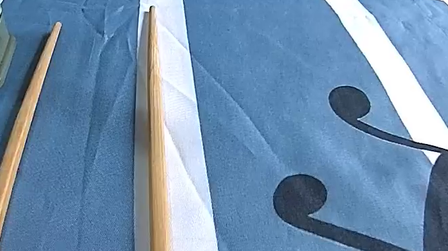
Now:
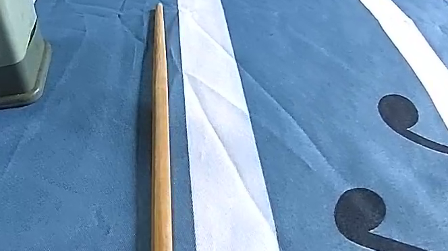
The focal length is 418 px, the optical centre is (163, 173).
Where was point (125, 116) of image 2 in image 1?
[78, 105]
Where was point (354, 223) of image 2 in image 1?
[293, 208]
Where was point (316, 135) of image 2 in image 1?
[262, 124]
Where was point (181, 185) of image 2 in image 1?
[125, 170]
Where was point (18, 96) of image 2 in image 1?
out of view
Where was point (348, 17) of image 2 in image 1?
[308, 12]
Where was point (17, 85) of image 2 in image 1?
out of view
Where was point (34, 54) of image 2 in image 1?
out of view
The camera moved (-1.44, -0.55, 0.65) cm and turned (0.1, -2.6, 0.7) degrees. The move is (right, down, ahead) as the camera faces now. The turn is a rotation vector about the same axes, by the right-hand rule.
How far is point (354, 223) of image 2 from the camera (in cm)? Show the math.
In image 1: (293, 208)
Lens distortion: too large to triangulate
Estimated depth ≈ 14.1 cm
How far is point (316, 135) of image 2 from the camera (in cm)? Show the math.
In image 1: (262, 124)
Lens distortion: too large to triangulate
Estimated depth ≈ 17.2 cm
